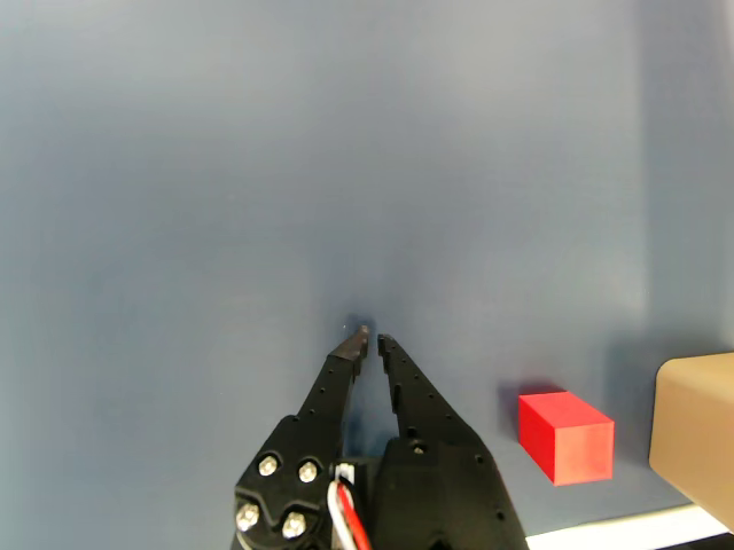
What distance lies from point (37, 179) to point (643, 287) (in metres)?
0.339

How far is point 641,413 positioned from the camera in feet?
0.526

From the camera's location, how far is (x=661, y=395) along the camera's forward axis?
0.515ft

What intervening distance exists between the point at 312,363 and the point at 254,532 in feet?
0.300

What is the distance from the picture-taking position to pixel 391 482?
0.069 metres

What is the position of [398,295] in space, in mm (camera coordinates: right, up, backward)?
(22, -11, -155)

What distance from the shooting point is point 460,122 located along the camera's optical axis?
15.1 centimetres

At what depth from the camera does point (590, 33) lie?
0.149 m

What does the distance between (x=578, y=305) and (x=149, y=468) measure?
0.257m

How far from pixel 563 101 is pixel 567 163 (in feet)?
0.109

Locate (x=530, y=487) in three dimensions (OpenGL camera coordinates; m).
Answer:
(0.098, -0.122, -0.161)

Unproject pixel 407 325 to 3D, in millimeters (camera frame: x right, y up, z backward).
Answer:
(27, -28, -156)

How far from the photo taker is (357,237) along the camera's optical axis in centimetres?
15.3

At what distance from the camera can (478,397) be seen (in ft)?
0.517

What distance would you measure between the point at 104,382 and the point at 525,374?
234mm

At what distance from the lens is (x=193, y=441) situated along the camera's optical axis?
15.7 cm

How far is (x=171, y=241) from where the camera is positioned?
15.2cm

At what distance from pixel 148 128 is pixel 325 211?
103mm
